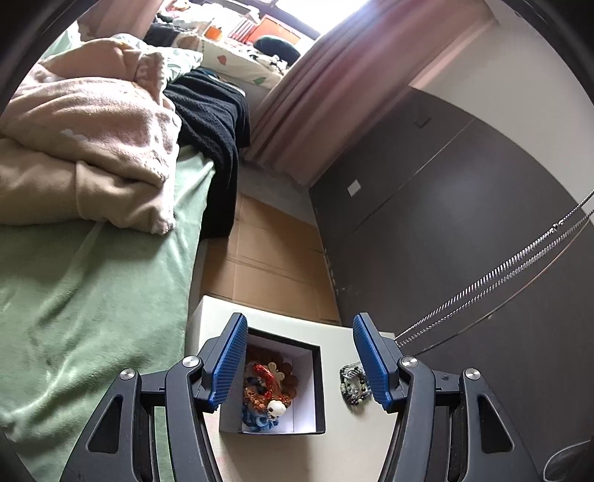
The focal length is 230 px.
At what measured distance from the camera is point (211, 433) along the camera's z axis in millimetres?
175

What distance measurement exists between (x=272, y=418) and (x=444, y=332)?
718 millimetres

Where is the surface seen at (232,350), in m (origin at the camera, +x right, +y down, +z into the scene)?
(-0.029, 0.041, 0.091)

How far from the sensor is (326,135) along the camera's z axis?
53.26 inches

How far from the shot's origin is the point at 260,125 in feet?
4.04

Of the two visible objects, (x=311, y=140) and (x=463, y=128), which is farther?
(x=311, y=140)

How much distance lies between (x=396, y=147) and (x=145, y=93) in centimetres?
124.8

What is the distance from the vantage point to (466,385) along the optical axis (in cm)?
5.6

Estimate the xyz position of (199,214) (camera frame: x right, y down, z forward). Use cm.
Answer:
(-17.7, -7.7, 37.7)

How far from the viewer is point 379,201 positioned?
1139 millimetres

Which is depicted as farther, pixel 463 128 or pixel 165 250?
pixel 463 128

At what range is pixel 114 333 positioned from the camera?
6.82 inches

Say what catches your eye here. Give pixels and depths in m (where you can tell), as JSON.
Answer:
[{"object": "green sheet", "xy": [85, 281]}, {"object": "dark beaded bracelet", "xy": [353, 383]}, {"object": "pink blanket", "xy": [92, 148]}, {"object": "red cord bracelet", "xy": [261, 373]}, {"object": "silver chain", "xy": [501, 267]}, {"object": "white table", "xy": [349, 441], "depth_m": 0.259}]

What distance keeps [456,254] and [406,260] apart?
0.763 feet

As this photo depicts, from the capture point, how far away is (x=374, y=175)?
48.04 inches

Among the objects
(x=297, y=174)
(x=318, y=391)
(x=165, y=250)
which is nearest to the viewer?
(x=318, y=391)

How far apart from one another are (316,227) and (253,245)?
0.58 meters

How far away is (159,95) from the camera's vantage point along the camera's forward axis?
294mm
